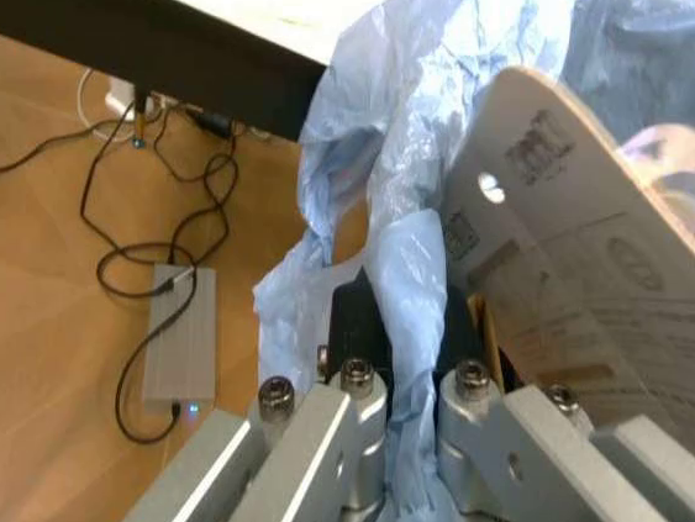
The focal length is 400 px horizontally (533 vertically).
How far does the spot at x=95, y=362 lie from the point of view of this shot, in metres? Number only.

0.80

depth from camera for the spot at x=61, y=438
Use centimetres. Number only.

72

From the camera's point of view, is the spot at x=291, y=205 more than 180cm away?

Nope

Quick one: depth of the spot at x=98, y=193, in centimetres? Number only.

99

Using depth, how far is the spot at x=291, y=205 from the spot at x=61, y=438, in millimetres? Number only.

704

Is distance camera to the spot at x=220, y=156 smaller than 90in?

Yep

